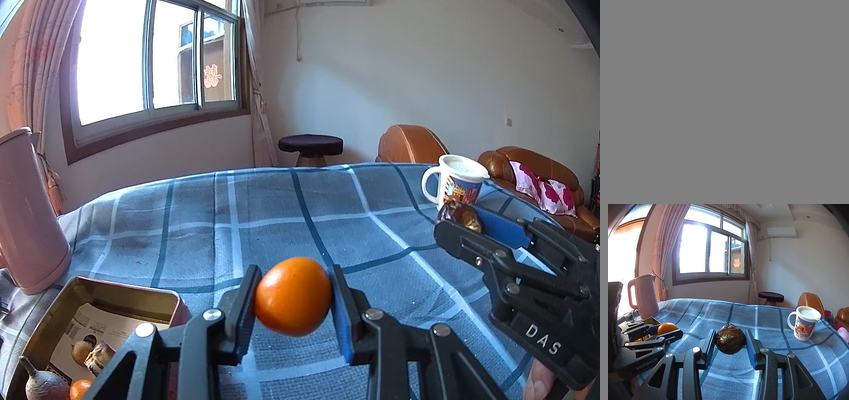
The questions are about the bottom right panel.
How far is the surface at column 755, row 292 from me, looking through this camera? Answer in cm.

230.4 centimeters

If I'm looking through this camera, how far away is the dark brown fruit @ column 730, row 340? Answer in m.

0.100 meters

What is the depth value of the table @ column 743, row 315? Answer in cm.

35.8 centimeters

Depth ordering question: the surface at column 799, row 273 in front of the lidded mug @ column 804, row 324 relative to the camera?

no

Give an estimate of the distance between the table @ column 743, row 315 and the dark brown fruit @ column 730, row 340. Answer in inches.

10.3 inches

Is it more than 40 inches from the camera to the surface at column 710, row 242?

yes

